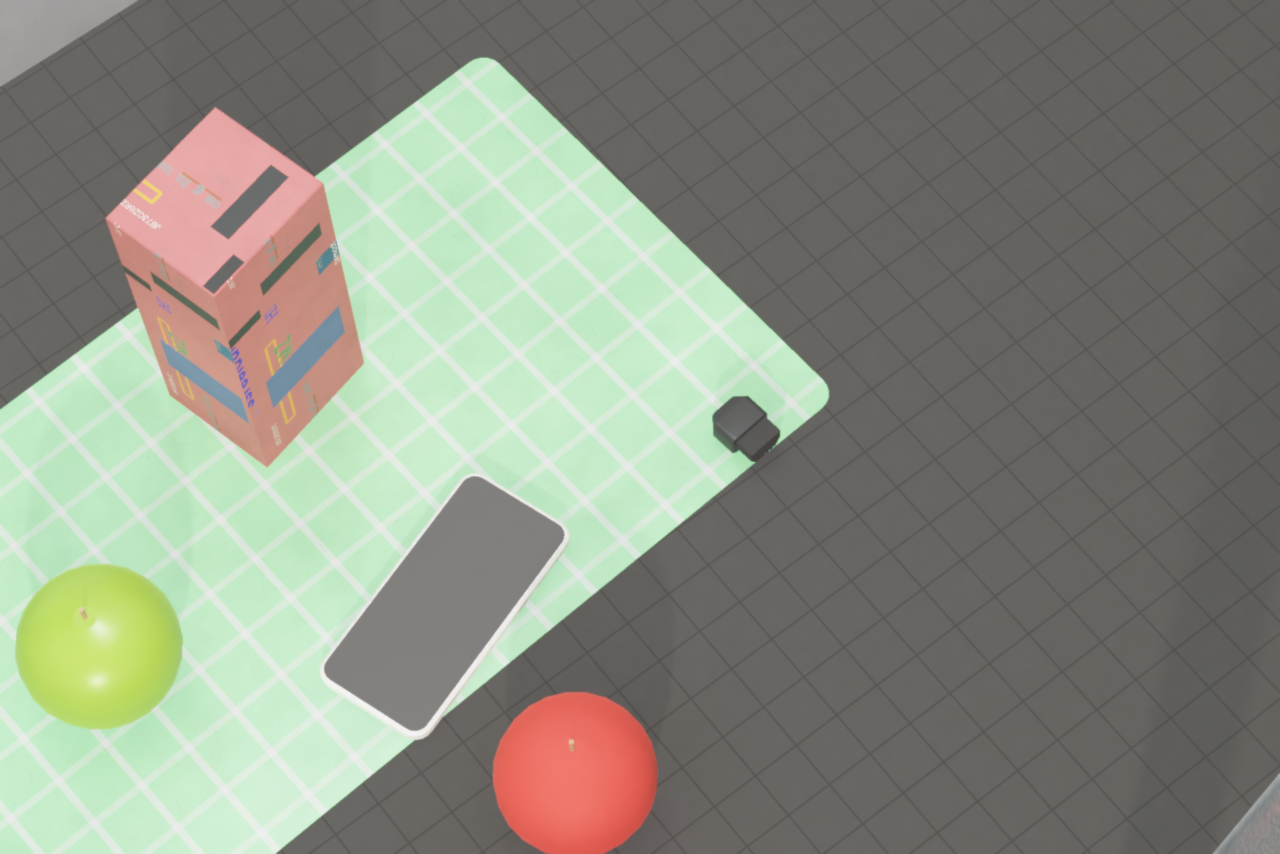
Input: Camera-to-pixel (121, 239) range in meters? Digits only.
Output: 1.48
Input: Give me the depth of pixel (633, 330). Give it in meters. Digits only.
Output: 1.66
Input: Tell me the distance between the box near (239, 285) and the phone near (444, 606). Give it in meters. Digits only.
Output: 0.22
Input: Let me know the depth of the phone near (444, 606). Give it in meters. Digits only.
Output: 1.58
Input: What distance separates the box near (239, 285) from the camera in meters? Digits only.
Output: 1.47
